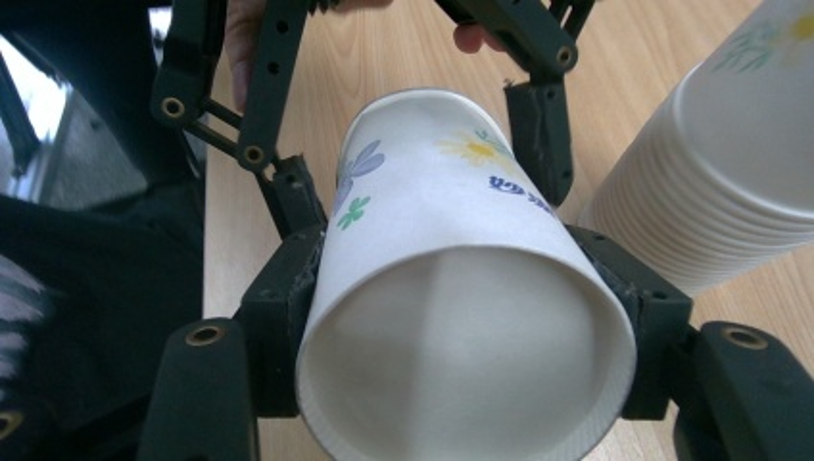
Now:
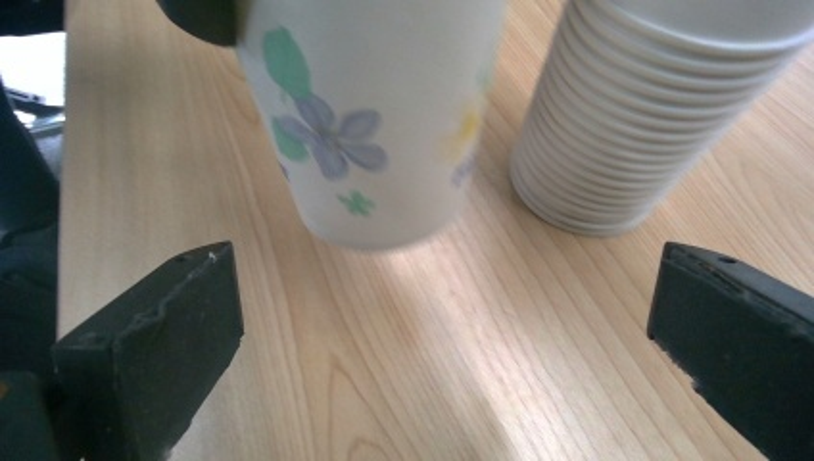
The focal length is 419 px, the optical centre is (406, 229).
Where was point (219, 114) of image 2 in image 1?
[333, 130]
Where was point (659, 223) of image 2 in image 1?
[710, 302]
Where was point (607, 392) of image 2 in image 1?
[621, 443]
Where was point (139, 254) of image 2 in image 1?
[262, 249]
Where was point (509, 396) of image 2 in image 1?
hidden
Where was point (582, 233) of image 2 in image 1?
hidden
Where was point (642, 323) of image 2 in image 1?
hidden
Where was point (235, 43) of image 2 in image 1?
moved
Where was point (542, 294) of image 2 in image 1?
hidden
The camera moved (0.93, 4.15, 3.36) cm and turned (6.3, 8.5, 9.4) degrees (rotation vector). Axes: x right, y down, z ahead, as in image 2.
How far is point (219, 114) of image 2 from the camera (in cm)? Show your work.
Same point in image 1: (333, 130)
Lens distortion: small
Without the rotation = (333, 130) rotated by (-6.3, -8.5, -9.4) degrees = (257, 193)
Disparity in y = 193 - 114 = 79 px
Pixels from centre = 193 - 229 = -36 px
Depth = (focal length * move down - pixels from centre * move ahead) / disparity = (419 * 4.15 - (-36) * 3.36) / 79 = (1738.85 - (-120.96)) / 79 = 1859.81 / 79 = 23.5 cm
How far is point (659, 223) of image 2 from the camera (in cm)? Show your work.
Same point in image 1: (710, 302)
Lens distortion: small
Without the rotation = (710, 302) rotated by (-6.3, -8.5, -9.4) degrees = (639, 299)
Disparity in y = 299 - 223 = 76 px
Pixels from centre = 299 - 229 = 70 px
Depth = (focal length * move down - pixels from centre * move ahead) / disparity = (419 * 4.15 - 70 * 3.36) / 76 = (1738.85 - 235.2) / 76 = 1503.65 / 76 = 19.8 cm
